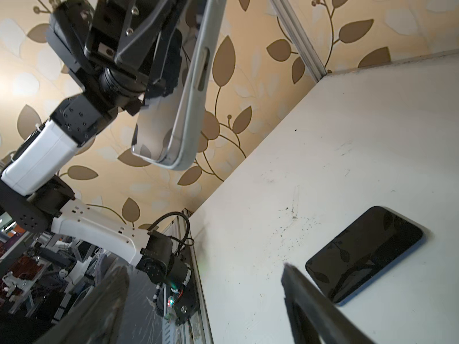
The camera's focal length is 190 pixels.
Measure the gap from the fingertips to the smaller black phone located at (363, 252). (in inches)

Approx. 11.6 inches.

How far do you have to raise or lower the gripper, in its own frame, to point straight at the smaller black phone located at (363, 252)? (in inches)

Down: 5.3 inches.

